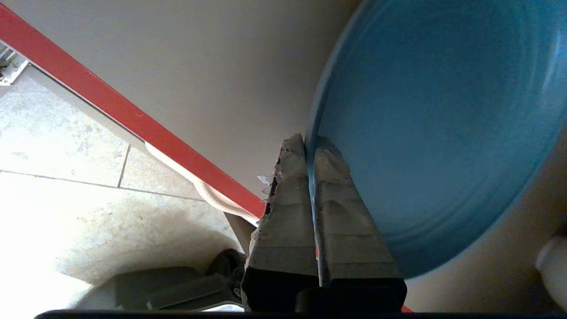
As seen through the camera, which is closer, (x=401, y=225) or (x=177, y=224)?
(x=401, y=225)

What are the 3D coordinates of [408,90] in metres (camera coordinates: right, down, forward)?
(0.077, -0.046, 0.178)

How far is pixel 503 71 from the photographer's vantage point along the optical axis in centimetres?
19.1

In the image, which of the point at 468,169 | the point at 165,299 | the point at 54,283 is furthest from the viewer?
the point at 54,283

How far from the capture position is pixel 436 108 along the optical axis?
0.634 feet

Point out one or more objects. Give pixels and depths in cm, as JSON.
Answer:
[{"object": "light-blue dish", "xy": [442, 124], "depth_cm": 20.0}]

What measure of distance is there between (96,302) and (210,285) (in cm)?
24.1

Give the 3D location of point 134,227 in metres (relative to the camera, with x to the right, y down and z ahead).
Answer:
(-0.326, 0.139, 0.618)

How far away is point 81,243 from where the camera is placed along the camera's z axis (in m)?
0.578

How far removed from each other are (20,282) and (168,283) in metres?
0.283

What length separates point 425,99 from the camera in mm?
187

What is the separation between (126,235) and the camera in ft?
2.019

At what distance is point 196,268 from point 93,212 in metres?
0.280

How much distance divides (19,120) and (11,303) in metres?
0.372

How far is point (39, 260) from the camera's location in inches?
21.77

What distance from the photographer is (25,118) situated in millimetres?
469

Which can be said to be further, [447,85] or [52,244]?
[52,244]

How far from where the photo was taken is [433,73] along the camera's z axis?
0.179 meters
